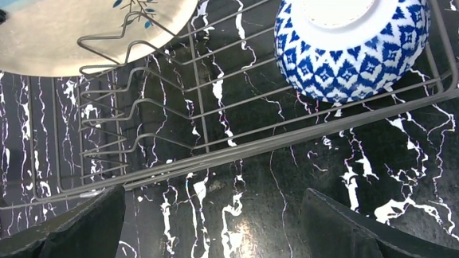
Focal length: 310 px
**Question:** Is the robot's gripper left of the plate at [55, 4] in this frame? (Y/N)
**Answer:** N

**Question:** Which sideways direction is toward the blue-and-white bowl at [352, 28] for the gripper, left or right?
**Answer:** right

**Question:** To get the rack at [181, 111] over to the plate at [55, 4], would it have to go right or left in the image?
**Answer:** left

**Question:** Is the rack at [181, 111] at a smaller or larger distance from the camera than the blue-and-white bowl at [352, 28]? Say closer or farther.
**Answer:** farther

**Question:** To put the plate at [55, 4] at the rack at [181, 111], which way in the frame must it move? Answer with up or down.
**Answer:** down

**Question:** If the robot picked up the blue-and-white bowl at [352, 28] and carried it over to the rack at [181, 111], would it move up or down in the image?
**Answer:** down

